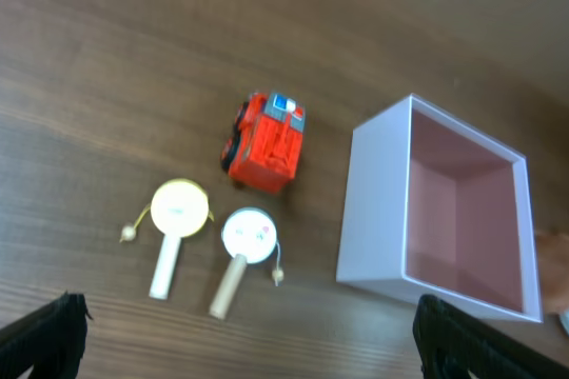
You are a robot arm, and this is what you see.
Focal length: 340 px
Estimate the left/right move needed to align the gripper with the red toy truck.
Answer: Right 9 mm
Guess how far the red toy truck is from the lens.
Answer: 292 mm
